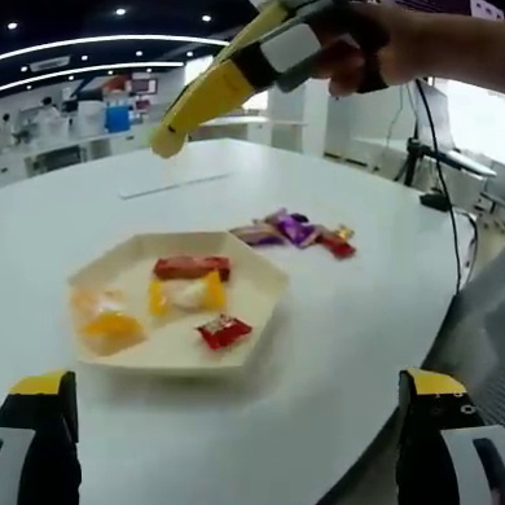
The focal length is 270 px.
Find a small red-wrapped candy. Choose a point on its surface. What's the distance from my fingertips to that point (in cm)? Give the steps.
Where the fingertips would meet: pixel (230, 362), depth ≈ 12.4 cm
Small red-wrapped candy: pixel (224, 330), depth ≈ 21.6 cm
Ahead = object depth - fingertip depth = 21.6 - 12.4 = 9.2 cm
Right of the fingertips ≈ -0.7 cm
Down from the fingertips ≈ 0.9 cm
Total distance = √(ahead² + right² + down²) = √(9.2² + (-0.7)² + 0.9²) = 9.3 cm
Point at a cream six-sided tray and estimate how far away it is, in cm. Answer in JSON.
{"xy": [247, 280], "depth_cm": 29.4}
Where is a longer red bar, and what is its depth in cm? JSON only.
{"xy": [192, 267], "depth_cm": 29.6}
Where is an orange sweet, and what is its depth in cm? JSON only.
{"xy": [110, 325], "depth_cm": 20.4}
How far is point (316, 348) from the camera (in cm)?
22.3
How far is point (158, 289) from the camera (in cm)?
26.5
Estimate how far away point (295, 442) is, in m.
0.149
